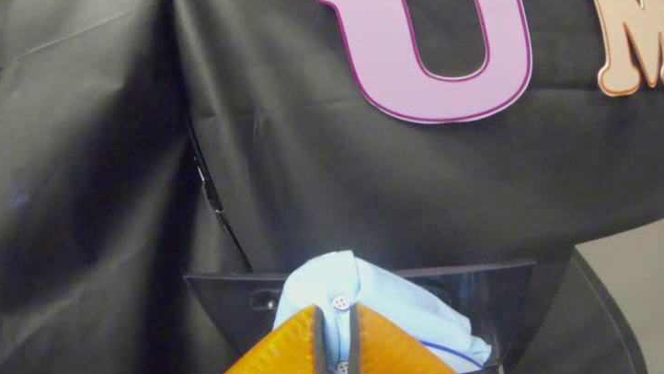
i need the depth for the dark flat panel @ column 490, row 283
Estimated at 0.224m.
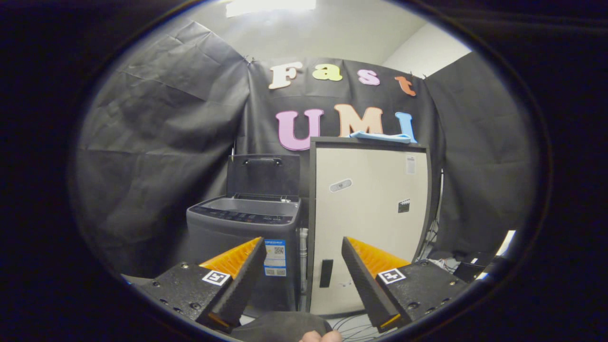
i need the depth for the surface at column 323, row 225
Estimated at 0.379m.
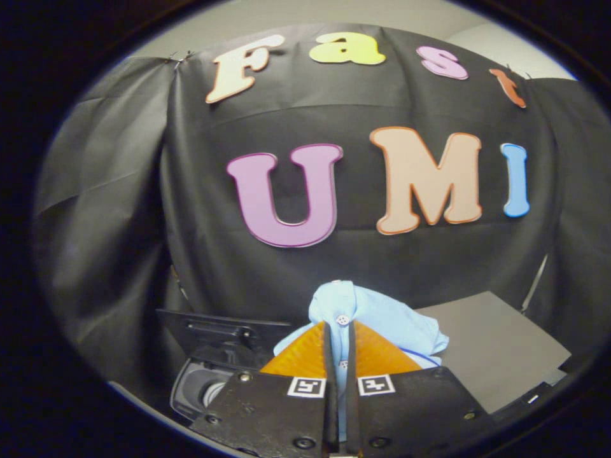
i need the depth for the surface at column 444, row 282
Estimated at 0.520m.
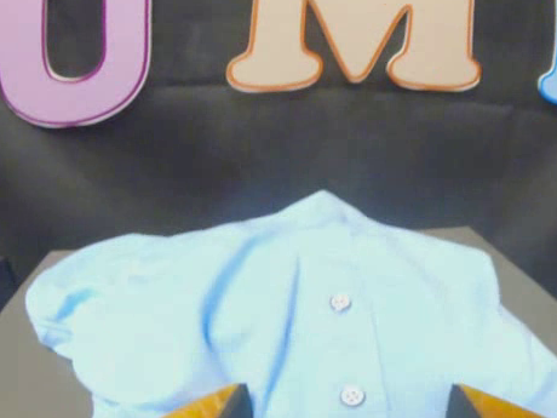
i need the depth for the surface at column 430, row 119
Estimated at 0.507m.
